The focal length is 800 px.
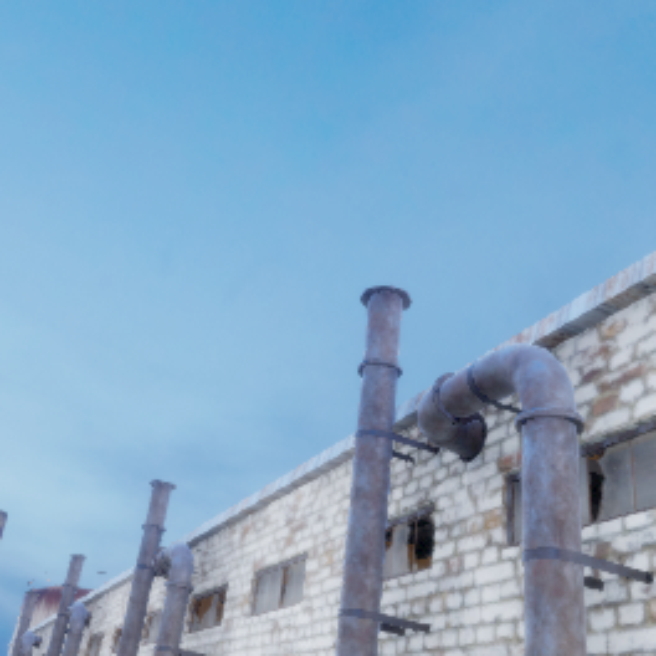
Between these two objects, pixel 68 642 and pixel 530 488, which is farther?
pixel 68 642

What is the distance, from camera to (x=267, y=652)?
16.2m

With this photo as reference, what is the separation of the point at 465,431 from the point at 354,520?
214 cm

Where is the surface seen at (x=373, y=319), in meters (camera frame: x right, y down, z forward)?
(0.71, -0.09, 13.76)

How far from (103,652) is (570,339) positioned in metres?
25.1

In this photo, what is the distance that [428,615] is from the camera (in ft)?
38.3

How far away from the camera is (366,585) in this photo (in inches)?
450

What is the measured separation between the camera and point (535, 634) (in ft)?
25.8

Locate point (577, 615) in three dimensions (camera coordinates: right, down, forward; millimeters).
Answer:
(2388, 2832, 7905)

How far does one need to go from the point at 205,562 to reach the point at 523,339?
13.6 meters

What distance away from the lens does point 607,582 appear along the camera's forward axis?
353 inches

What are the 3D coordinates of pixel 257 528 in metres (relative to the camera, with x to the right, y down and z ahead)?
(-1.80, 4.91, 18.99)

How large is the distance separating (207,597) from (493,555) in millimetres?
12541

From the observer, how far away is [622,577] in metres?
8.80

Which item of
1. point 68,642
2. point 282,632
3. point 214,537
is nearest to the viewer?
point 282,632

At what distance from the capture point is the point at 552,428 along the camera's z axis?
885 cm

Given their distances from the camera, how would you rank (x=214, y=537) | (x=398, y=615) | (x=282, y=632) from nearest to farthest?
(x=398, y=615), (x=282, y=632), (x=214, y=537)

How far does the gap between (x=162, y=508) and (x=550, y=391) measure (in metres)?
17.7

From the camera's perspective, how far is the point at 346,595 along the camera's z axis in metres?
11.4

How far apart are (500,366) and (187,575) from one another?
1283 cm

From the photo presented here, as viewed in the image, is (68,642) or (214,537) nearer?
(214,537)

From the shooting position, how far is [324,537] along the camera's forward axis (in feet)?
51.0

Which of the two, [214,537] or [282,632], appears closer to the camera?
[282,632]
